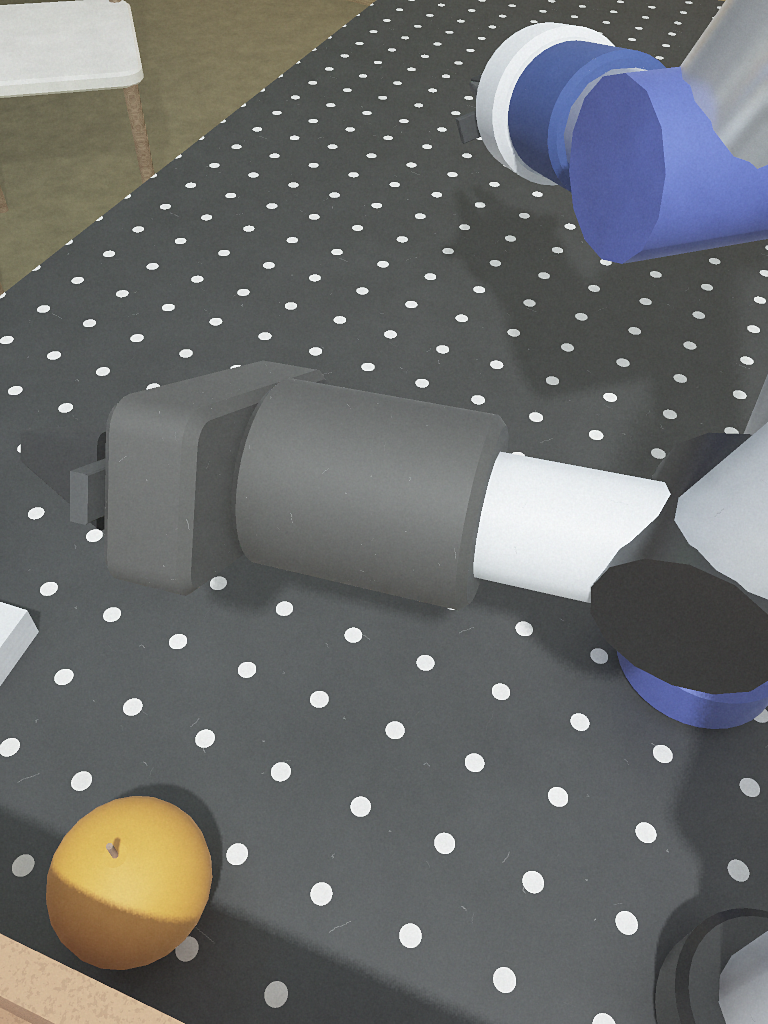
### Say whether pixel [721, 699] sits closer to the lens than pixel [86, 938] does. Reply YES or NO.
NO

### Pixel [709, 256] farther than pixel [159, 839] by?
387 millimeters

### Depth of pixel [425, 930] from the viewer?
355 millimeters

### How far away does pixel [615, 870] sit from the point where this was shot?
373 millimeters

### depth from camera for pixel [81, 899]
307 millimeters

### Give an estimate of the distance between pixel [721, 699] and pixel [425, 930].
175 millimeters

